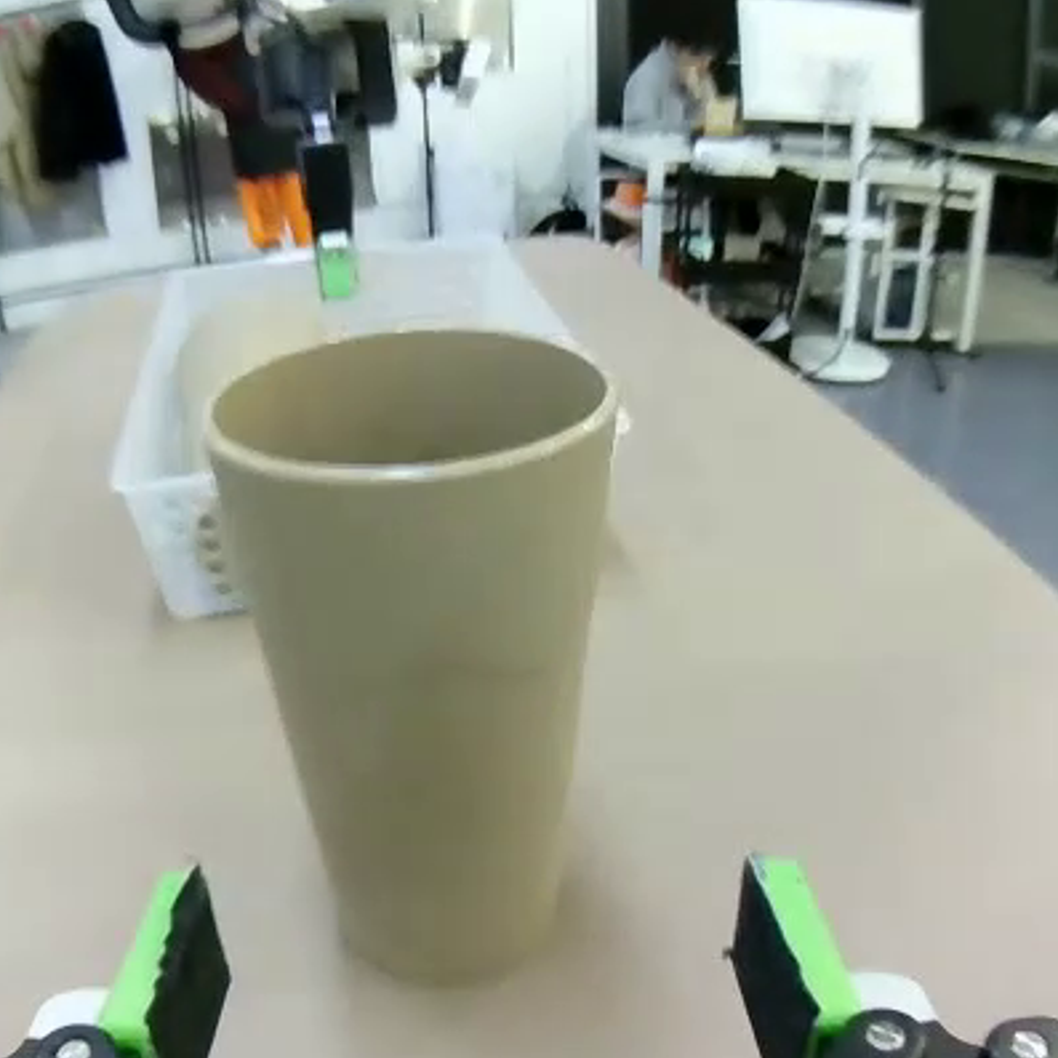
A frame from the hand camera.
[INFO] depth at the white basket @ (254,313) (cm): 59.3
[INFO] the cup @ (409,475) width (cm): 7.0
